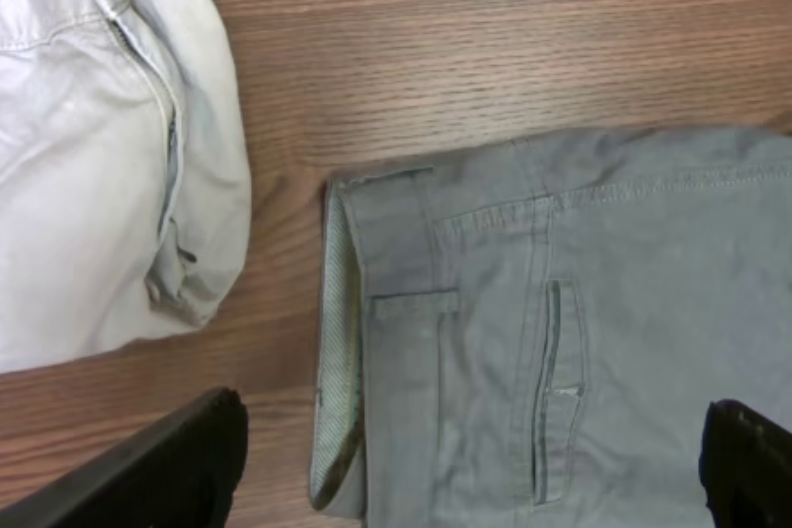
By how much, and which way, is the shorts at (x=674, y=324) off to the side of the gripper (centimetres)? 12.4 cm to the right
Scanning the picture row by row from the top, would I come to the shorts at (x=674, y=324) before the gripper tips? yes
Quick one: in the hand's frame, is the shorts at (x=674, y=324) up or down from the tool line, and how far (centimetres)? 15.3 cm down
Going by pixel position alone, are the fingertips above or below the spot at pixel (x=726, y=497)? above
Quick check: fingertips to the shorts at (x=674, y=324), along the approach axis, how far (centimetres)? 23.1 cm
